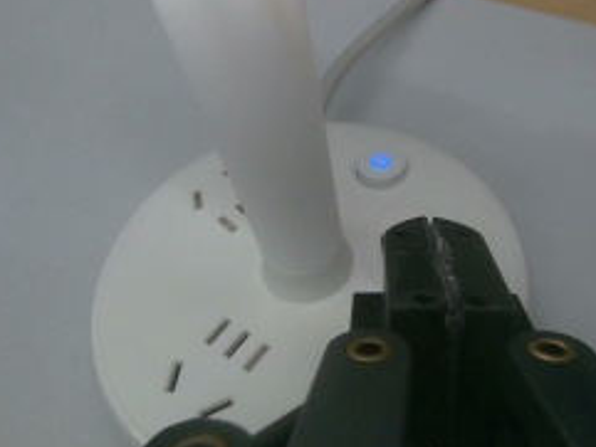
**Question:** For this image, is the button at x=379, y=166 less than 0.34 meters away from the camera?
**Answer:** Yep

**Question:** From this vantage point, how far off is point x=246, y=112? (in meters)
**Answer:** 0.093

**Question:** Camera distance of point x=45, y=95? (in meters)
**Answer:** 0.263

**Question:** Compute the depth of point x=584, y=317 in camera coordinates. (in meters)
**Answer:** 0.152

**Question:** Report the depth value at point x=129, y=433. (in meters)
**Answer:** 0.126

